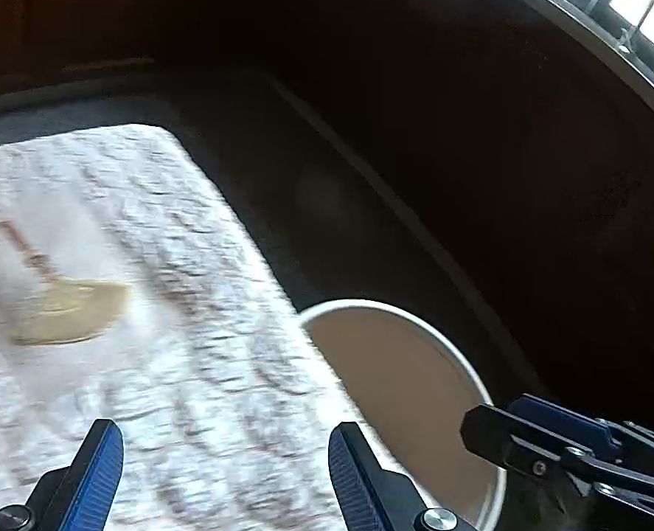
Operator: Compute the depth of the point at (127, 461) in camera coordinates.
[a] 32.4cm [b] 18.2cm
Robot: b
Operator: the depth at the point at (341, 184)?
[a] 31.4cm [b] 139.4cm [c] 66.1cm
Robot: b
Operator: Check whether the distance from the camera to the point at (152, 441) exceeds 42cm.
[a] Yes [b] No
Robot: b
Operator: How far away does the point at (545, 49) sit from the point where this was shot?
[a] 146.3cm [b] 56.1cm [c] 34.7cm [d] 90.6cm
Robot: d
